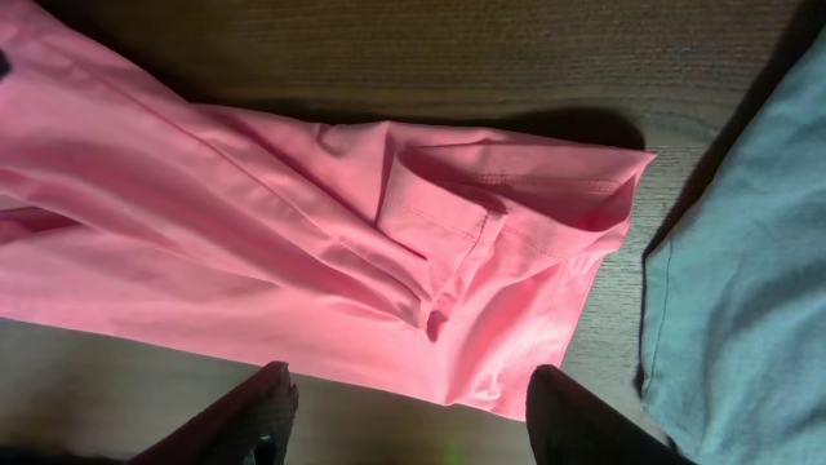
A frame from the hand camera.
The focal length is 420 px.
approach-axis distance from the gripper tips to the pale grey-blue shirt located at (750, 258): 11 cm
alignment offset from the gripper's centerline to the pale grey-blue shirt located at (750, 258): 17 cm right, 3 cm down
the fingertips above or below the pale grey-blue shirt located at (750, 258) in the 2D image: below
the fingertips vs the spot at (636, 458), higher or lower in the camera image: higher
